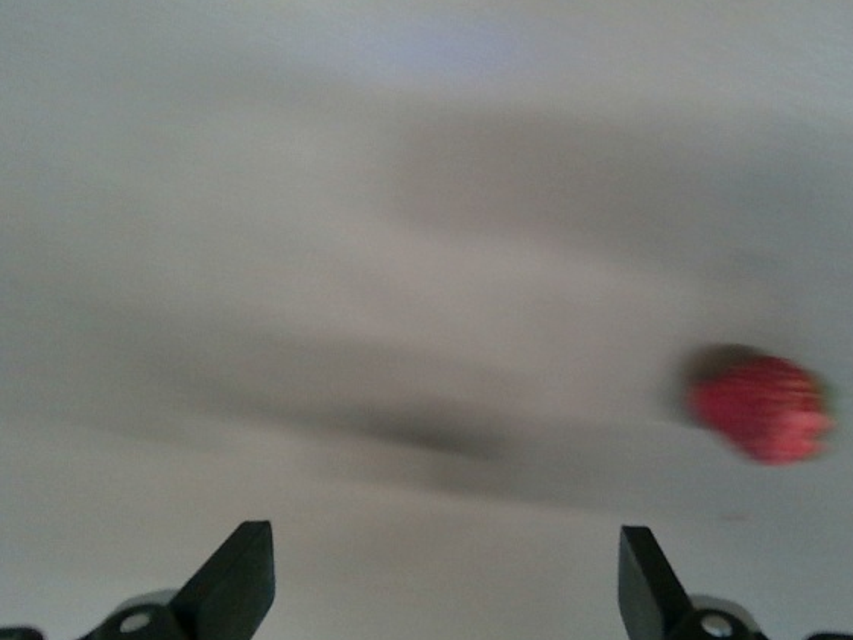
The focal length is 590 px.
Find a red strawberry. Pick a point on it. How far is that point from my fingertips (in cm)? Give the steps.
Where the fingertips would meet: pixel (451, 535), depth ≈ 16.4 cm
Red strawberry: pixel (765, 403), depth ≈ 16.8 cm
Forward = object depth - fingertip depth = 16.8 - 16.4 = 0.4 cm
Right of the fingertips ≈ 9.0 cm
Down from the fingertips ≈ -3.6 cm
Total distance = √(forward² + right² + down²) = √(0.4² + 9.0² + (-3.6)²) = 9.7 cm
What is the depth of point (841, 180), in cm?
16.4
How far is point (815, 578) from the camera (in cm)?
22.6
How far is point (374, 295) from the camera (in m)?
0.18
